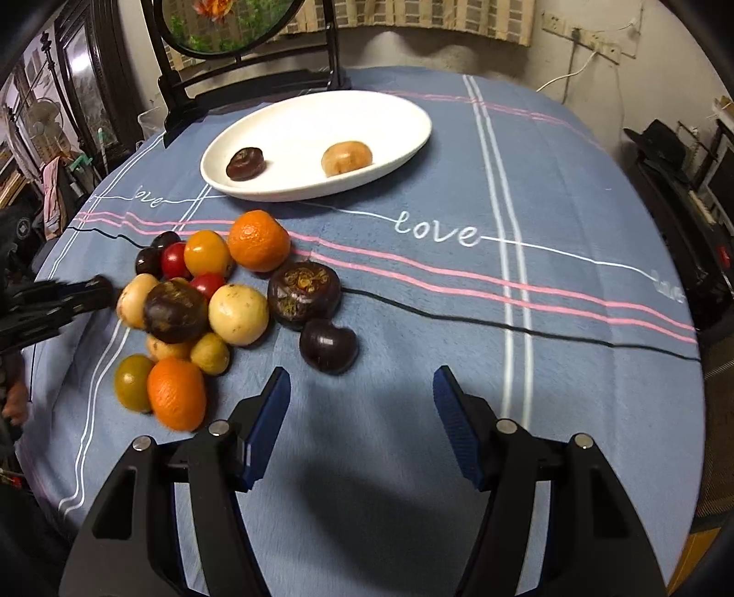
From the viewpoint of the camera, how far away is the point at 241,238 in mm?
173

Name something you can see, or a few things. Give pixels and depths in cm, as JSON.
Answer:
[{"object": "dark fruit", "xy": [328, 345], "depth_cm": 14.5}, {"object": "blue cloth", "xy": [550, 229], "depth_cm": 19.1}]

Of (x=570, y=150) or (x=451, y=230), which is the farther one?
(x=570, y=150)

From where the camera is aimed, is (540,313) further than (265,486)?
Yes

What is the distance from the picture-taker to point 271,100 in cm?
40.0

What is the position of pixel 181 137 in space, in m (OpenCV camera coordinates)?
(-0.344, -0.306, 0.384)

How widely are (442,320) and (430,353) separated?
0.023 metres

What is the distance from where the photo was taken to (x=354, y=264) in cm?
19.4

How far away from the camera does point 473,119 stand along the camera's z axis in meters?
0.290

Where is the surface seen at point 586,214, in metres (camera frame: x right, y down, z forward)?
(0.210, -0.080, 0.195)

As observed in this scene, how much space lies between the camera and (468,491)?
0.112 metres

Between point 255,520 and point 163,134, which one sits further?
point 163,134

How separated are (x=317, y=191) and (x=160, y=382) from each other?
0.560ft

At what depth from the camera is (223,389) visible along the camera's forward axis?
0.505ft

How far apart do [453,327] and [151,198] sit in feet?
1.273

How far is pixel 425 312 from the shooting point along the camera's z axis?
0.556 ft

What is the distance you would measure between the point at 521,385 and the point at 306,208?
0.211 m

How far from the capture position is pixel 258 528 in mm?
106
